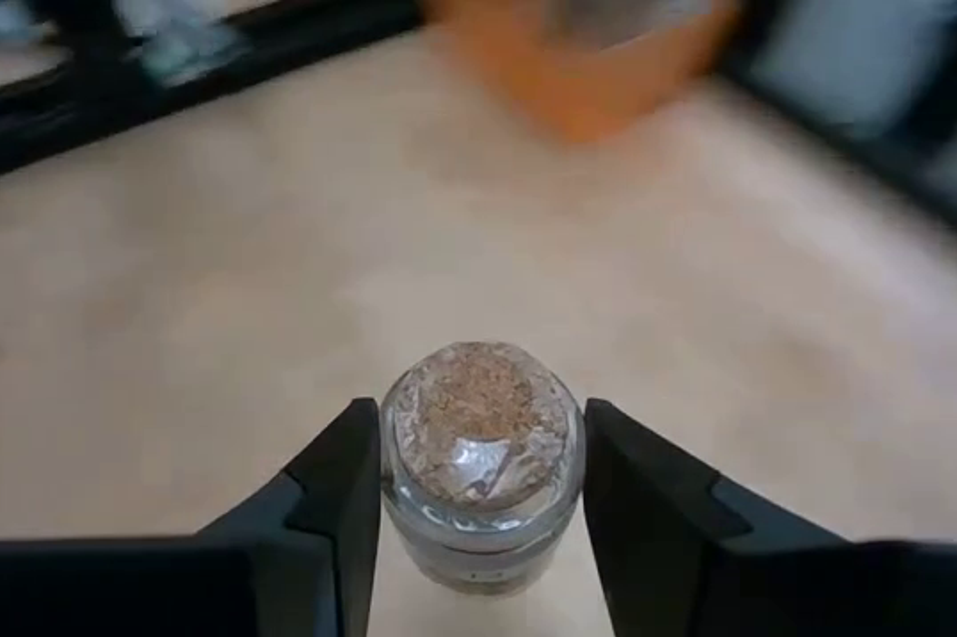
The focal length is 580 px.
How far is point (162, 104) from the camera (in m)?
0.405
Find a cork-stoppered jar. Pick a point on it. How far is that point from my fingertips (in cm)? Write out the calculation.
Where the fingertips would meet: pixel (484, 419), depth ≈ 10.9 cm
Cork-stoppered jar: pixel (481, 411), depth ≈ 9.8 cm
Forward = object depth - fingertip depth = 9.8 - 10.9 = -1.1 cm
Right of the fingertips ≈ -0.2 cm
Down from the fingertips ≈ -0.3 cm
Total distance = √(forward² + right² + down²) = √((-1.1)² + (-0.2)² + (-0.3)²) = 1.2 cm
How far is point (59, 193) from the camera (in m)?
0.369
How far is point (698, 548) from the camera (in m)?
0.063
